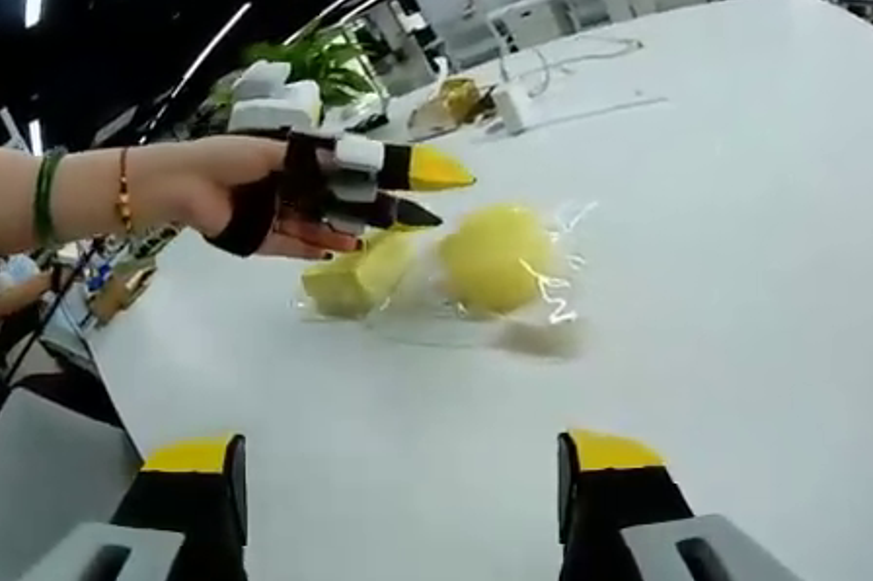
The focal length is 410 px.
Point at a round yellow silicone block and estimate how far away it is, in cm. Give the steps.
Location: (499, 254)
Endpoints: (448, 284), (548, 234)
Span in the image = √((548 − 448)² + (284 − 234)²) = 112 px
True span ≈ 7.6 cm
Distance from the camera = focal length × true span ÷ span in the image = 410 × 7.6 ÷ 112 = 27.8 cm
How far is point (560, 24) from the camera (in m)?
2.577
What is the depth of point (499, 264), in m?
0.253
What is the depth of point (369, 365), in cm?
29.9
